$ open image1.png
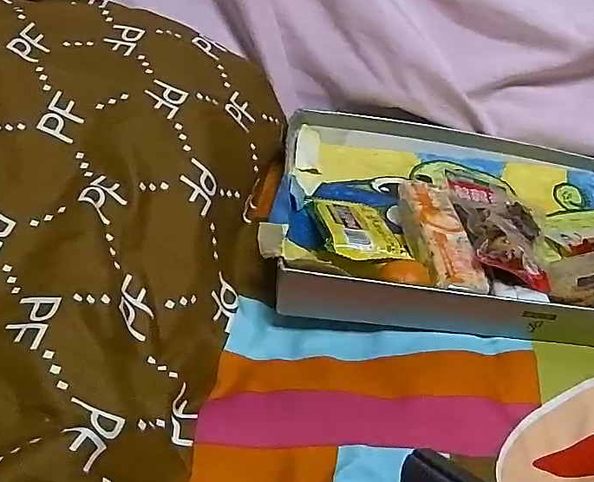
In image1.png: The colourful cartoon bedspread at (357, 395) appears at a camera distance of 0.351 meters.
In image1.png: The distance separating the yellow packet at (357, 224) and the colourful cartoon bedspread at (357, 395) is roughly 0.128 meters.
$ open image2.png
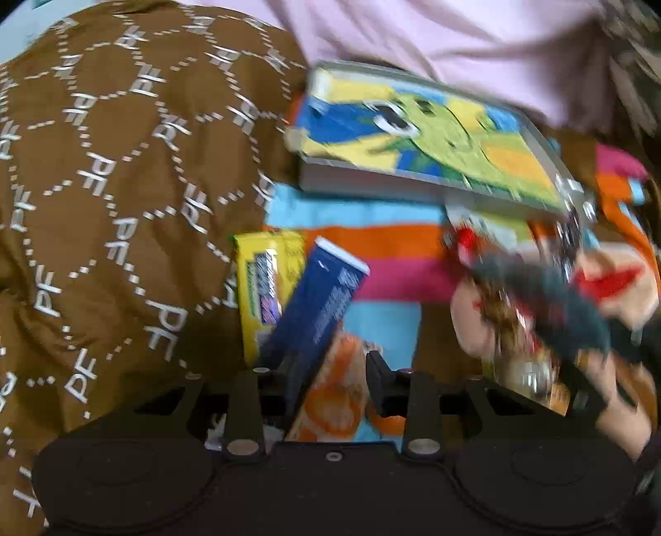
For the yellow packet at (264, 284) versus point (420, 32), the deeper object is point (420, 32).
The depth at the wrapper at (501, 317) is 0.243 meters.
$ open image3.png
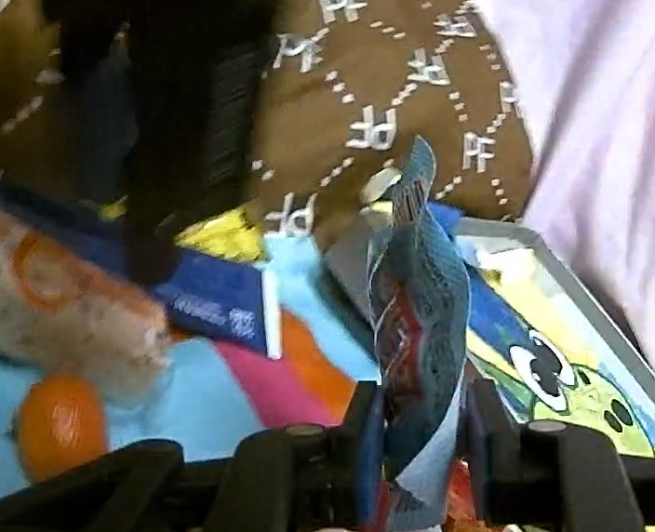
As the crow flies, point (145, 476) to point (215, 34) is 0.075 meters.
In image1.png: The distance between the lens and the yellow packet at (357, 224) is 0.436 meters.
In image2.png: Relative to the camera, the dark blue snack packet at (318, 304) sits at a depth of 0.209 meters.
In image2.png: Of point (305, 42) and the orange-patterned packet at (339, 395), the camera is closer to the orange-patterned packet at (339, 395).
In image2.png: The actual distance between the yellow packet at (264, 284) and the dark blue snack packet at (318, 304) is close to 0.040 meters.
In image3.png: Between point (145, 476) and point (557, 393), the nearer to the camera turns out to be point (145, 476).
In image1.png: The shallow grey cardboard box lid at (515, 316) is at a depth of 0.388 meters.
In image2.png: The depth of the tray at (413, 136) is 0.327 meters.
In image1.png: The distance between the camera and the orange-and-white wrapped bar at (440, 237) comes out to 0.431 meters.
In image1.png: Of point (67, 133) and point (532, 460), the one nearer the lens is point (532, 460).
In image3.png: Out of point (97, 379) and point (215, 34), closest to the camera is point (215, 34).
